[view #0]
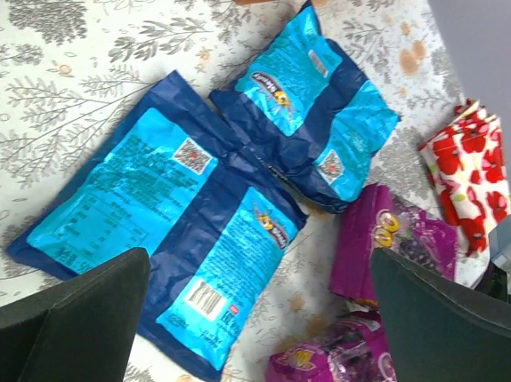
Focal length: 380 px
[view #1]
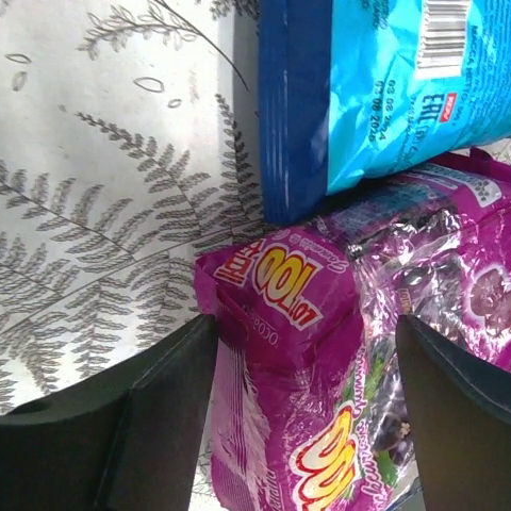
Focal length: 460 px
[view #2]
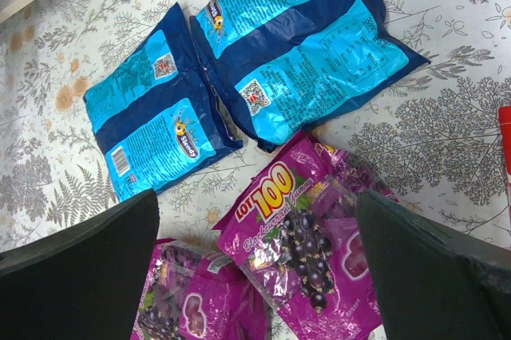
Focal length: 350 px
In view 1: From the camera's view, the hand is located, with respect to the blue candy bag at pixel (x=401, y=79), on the left.
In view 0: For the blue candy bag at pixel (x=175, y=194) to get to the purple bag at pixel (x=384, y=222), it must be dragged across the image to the right.
